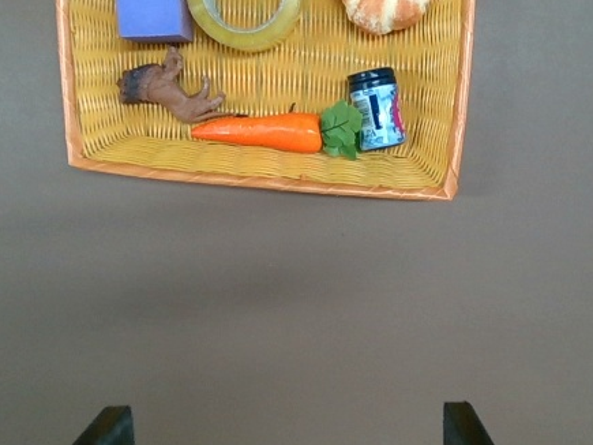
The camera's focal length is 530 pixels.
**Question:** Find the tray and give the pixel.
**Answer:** x=267, y=168

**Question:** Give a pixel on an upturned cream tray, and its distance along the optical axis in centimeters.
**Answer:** not found

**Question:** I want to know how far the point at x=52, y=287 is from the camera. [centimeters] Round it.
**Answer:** 64

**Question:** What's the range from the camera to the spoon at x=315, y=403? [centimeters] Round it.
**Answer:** not in view

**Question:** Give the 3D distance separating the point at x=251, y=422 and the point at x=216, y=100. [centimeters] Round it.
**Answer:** 39

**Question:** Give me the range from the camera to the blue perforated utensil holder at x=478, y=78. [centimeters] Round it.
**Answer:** can't see any blue perforated utensil holder

